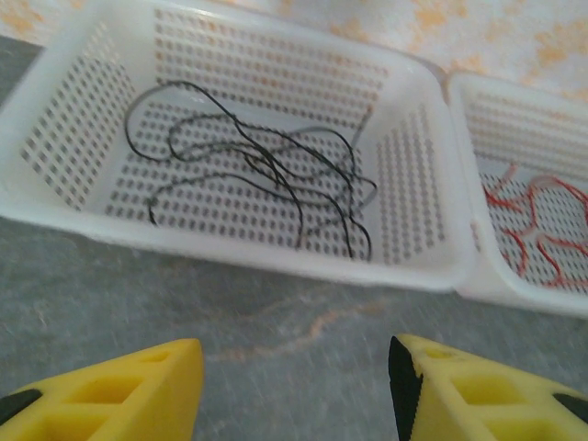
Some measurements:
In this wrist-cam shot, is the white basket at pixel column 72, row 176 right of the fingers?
No.
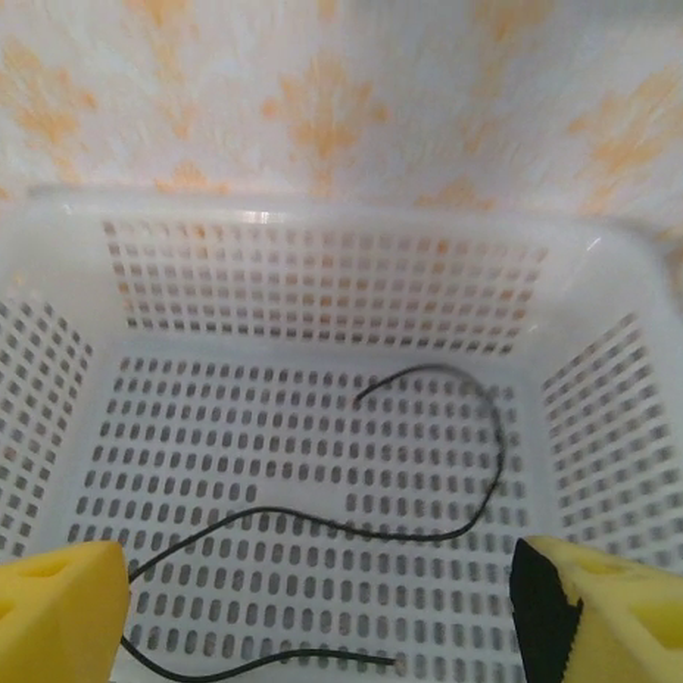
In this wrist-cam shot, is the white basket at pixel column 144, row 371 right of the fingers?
No.
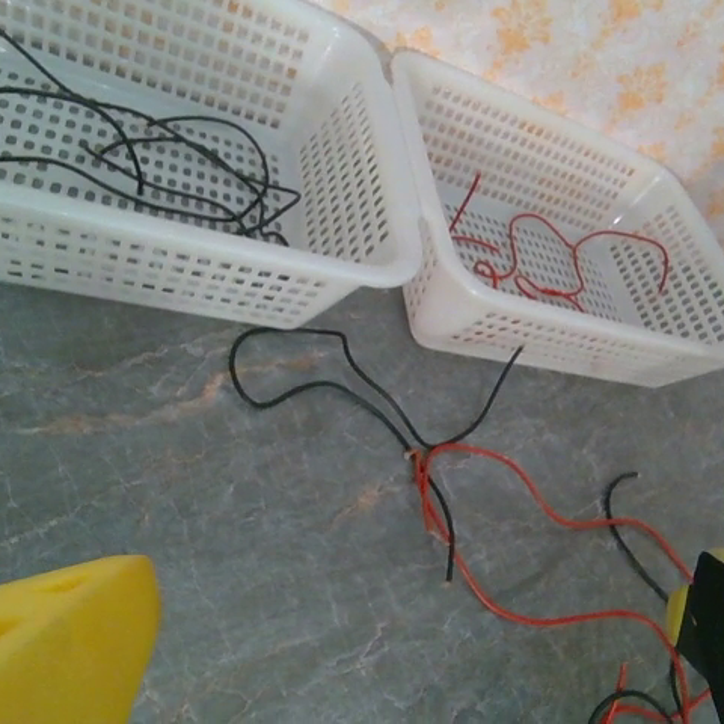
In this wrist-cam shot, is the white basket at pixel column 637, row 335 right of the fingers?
Yes.
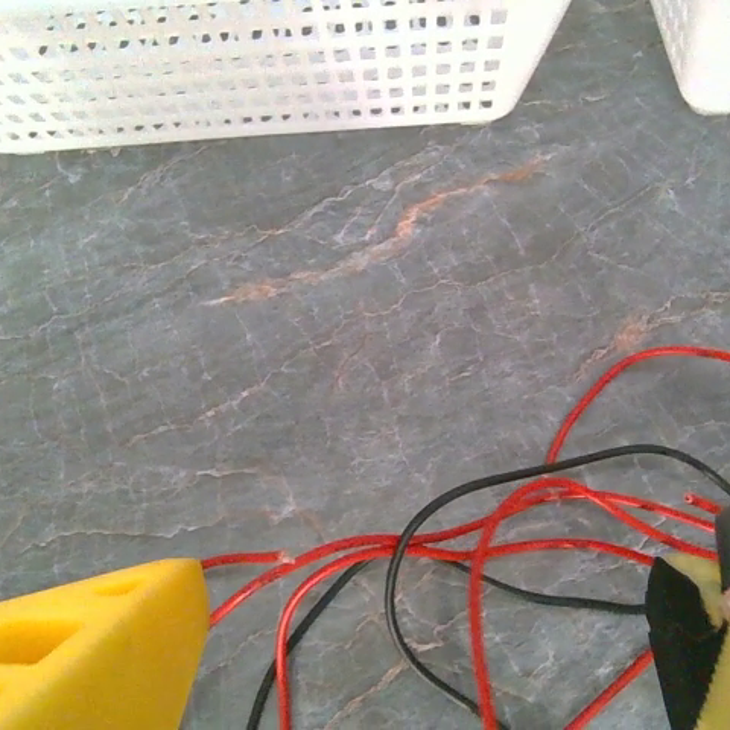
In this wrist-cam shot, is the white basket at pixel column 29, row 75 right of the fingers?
No.
